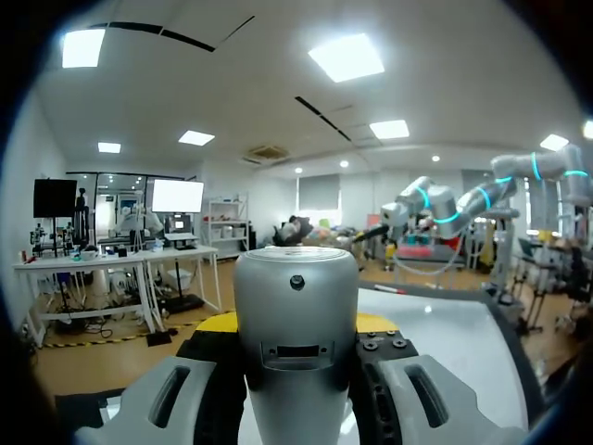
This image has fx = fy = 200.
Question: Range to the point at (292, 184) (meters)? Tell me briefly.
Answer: Looks like 6.37 m.

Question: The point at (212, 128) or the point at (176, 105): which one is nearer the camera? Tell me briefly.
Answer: The closer one is the point at (176, 105).

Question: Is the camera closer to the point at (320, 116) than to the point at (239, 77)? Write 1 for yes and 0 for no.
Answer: 0

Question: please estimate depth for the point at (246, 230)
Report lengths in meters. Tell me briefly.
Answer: Approximately 5.18 m.

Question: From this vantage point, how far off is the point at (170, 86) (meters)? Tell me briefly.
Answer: The depth is 1.49 m.

